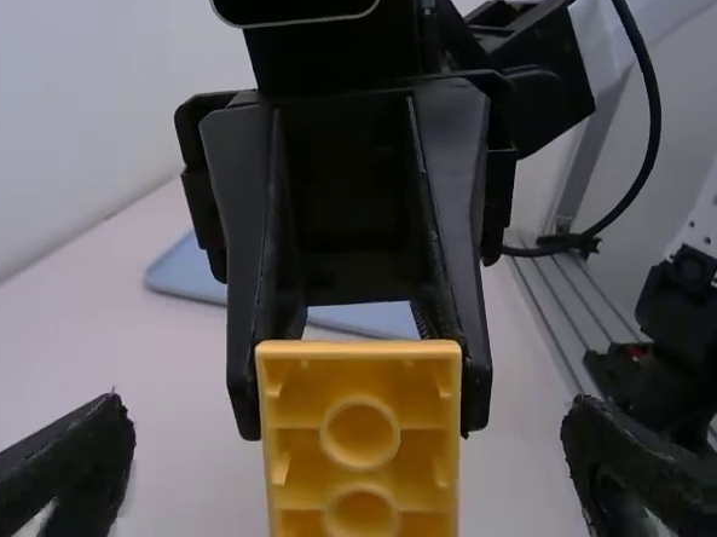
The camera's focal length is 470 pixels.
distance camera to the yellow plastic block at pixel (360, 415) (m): 0.073
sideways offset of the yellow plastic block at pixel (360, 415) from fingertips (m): right: 0.003
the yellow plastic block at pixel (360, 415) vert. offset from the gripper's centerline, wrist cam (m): up: 0.018
